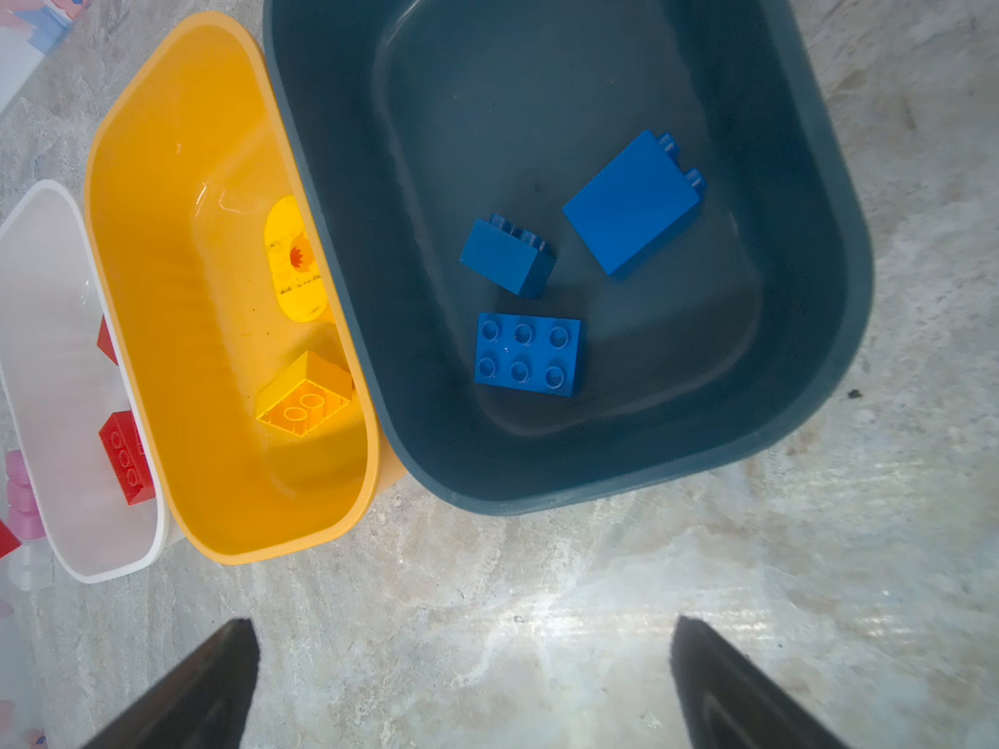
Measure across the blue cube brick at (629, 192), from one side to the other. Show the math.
Real size ~ 3.2 cm
Opposite edges: (606, 165), (662, 232)
Size in pixels = sqrt((662 - 606)**2 + (232 - 165)**2) = 87 px
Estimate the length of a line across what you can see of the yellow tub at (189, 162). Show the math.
Real size ~ 24.4 cm
Opposite edges: (140, 70), (304, 548)
Size in pixels = sqrt((304 - 140)**2 + (548 - 70)**2) = 505 px
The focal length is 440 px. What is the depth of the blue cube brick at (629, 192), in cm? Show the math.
Distance from the camera = focal length * real size / size in pixels = 440 * 3.2 / 87 = 16.2 cm
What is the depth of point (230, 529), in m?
0.259
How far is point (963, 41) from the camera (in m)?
0.146
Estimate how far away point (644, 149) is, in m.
0.159
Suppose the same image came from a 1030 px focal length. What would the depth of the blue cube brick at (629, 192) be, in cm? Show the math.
Distance from the camera = focal length * real size / size in pixels = 1030 * 3.2 / 87 = 37.9 cm
